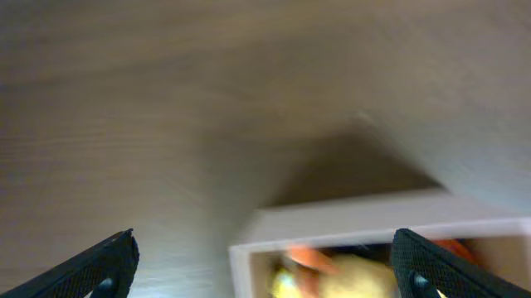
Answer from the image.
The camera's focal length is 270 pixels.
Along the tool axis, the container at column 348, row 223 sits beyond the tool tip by 96 millimeters.
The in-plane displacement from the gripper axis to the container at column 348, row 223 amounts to 66 millimeters to the right and 75 millimeters down.
